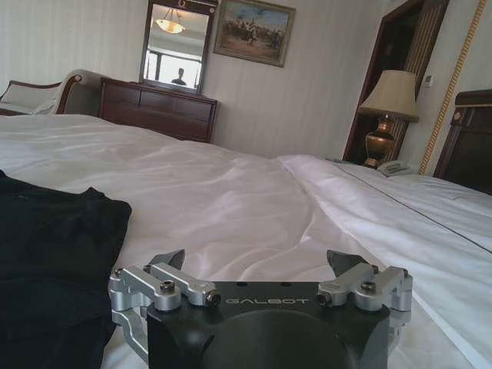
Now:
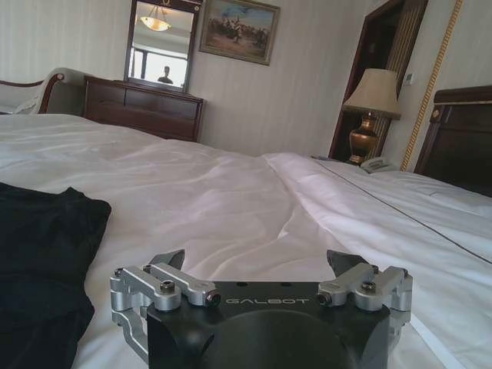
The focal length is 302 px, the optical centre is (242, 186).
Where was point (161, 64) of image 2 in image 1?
[175, 66]
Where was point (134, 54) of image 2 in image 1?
[149, 57]
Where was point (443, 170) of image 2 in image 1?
[465, 174]
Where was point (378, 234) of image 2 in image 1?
[405, 240]
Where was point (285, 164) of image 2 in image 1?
[301, 166]
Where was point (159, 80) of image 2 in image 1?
[173, 82]
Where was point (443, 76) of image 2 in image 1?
[465, 78]
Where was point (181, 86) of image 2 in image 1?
[194, 88]
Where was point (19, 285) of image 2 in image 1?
[45, 287]
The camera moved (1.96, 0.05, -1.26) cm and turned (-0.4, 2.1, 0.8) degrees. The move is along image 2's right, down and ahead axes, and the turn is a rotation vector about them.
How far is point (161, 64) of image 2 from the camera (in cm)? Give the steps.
Match in image 1: (175, 66)
Lens distortion: small
Corrected for the turn = (175, 66) rotated by (0.4, -2.1, -0.8) degrees = (161, 63)
Shift in y = 63 − 64 = -1 px, too small to triangulate
Estimated depth ≈ 331.4 cm
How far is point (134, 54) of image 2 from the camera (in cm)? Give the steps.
Match in image 1: (149, 57)
Lens distortion: small
Corrected for the turn = (149, 57) rotated by (0.4, -2.1, -0.8) degrees = (135, 54)
Shift in x = 135 − 134 = 1 px, too small to triangulate
Estimated depth ≈ 326.7 cm
